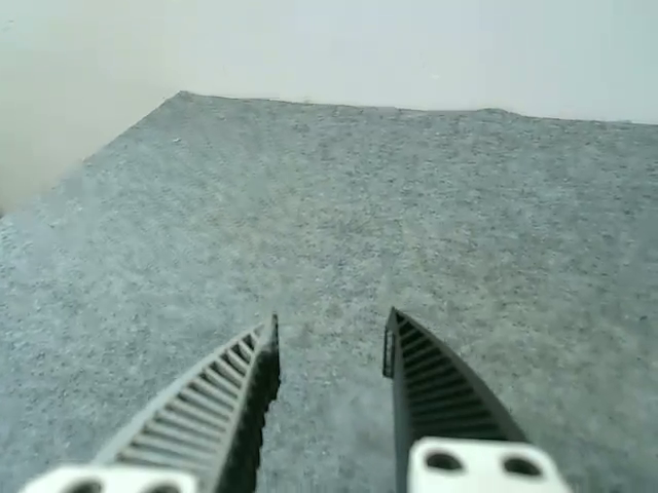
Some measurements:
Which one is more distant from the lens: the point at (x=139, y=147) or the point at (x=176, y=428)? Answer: the point at (x=139, y=147)
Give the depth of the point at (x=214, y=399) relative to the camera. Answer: approx. 9.5 cm
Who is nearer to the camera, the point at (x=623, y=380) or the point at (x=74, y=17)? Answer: the point at (x=623, y=380)
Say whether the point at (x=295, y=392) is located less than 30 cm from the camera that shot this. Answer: yep
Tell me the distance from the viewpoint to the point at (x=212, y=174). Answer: approx. 41.5 cm
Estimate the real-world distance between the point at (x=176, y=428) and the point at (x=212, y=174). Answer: approx. 35.1 cm
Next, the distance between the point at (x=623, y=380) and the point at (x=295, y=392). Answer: approx. 15.9 cm
